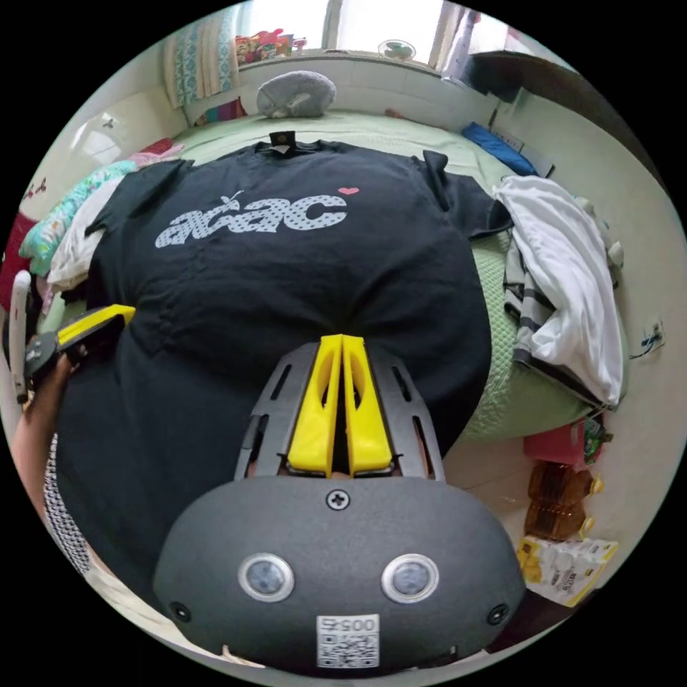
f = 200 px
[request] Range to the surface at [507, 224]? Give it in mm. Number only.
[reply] 181
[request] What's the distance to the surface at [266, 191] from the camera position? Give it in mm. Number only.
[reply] 215
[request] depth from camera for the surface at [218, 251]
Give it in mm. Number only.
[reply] 174
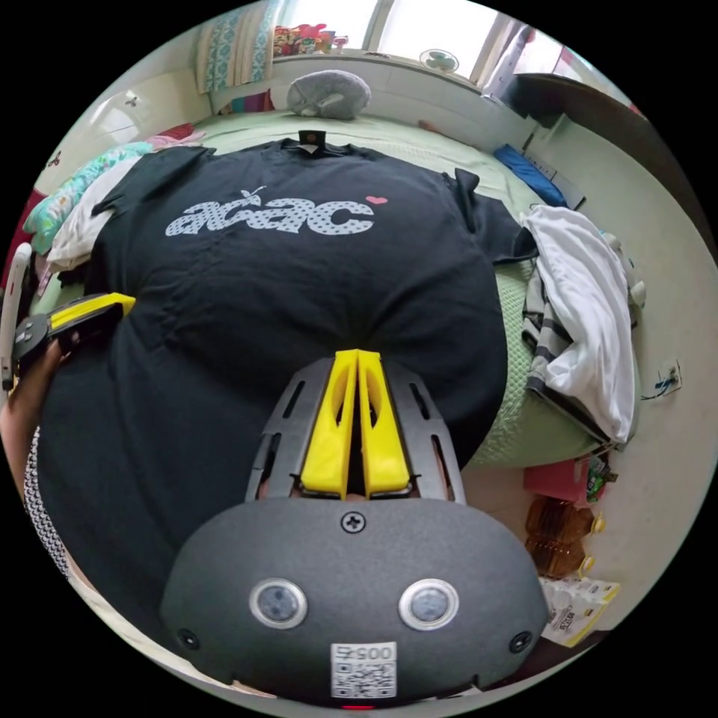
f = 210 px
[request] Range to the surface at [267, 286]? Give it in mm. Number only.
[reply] 154
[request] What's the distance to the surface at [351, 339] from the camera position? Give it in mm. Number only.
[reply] 151
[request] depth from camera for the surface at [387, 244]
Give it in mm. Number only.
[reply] 183
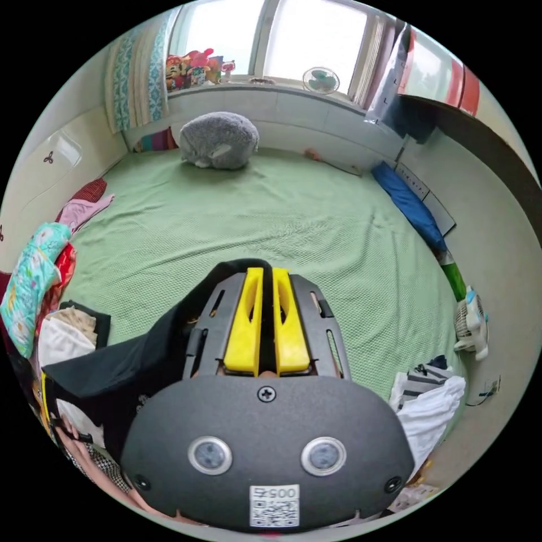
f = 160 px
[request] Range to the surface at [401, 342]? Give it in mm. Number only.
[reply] 293
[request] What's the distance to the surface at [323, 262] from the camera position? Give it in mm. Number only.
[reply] 387
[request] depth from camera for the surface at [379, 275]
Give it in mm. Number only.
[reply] 390
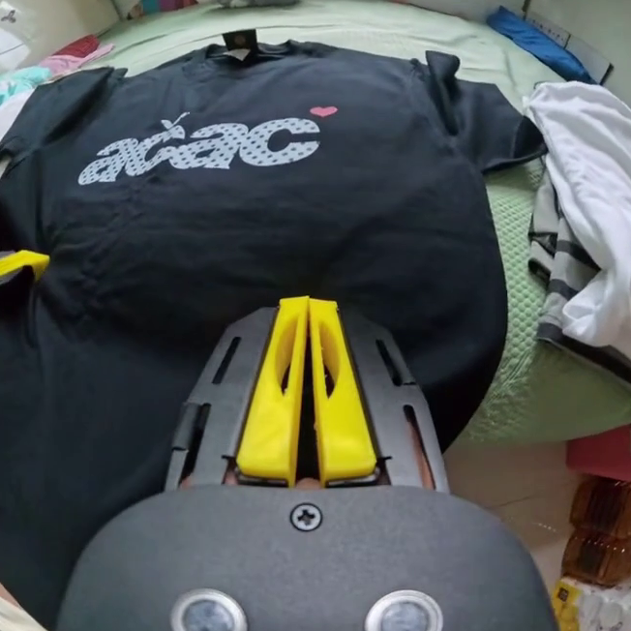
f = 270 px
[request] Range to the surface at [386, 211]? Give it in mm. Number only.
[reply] 173
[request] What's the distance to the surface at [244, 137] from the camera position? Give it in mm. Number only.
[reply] 214
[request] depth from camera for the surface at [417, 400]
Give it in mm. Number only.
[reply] 74
